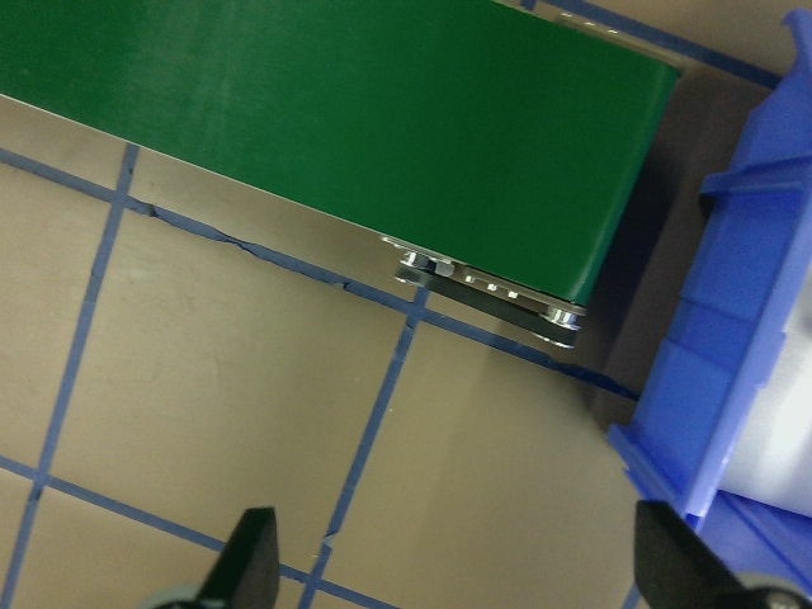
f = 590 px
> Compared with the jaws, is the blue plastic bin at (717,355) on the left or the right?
Confirmed: right.
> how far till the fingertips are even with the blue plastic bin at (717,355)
Approximately 18.1 cm.
